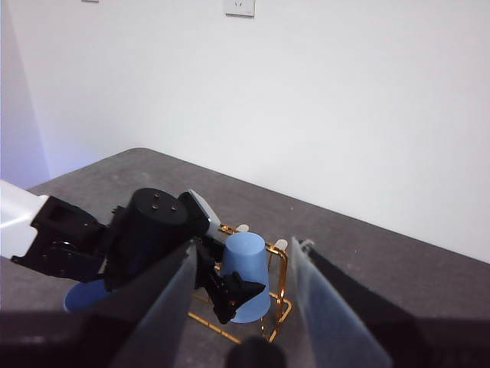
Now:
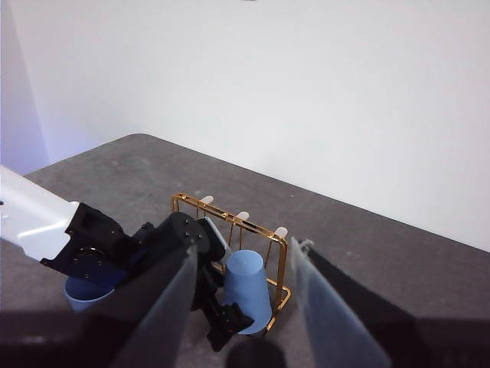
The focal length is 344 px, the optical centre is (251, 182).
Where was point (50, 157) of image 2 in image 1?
[51, 172]
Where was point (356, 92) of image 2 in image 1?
[353, 105]
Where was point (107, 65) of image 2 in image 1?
[108, 81]
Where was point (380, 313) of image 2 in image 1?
on the gripper
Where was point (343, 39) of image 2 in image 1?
[340, 54]
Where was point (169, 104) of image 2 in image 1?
[169, 119]
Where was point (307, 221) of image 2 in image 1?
[307, 234]
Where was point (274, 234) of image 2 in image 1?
[274, 246]
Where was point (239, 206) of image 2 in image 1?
[238, 219]
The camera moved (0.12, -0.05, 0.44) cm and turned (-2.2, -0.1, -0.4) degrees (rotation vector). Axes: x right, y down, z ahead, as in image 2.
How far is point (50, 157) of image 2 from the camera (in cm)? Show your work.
Match in image 1: (51, 172)
Lens distortion: small
With the camera's turn undone = (51, 172) rotated by (2.2, 0.1, 0.4) degrees = (52, 157)
Parallax in x = 52 - 50 = 2 px, too small to triangulate
Depth ≈ 157.5 cm
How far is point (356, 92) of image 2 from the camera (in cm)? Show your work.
Match in image 1: (353, 105)
Lens distortion: small
With the camera's turn undone = (353, 105) rotated by (2.2, 0.1, 0.4) degrees = (355, 92)
Parallax in x = 355 - 356 = -1 px, too small to triangulate
Depth ≈ 79.2 cm
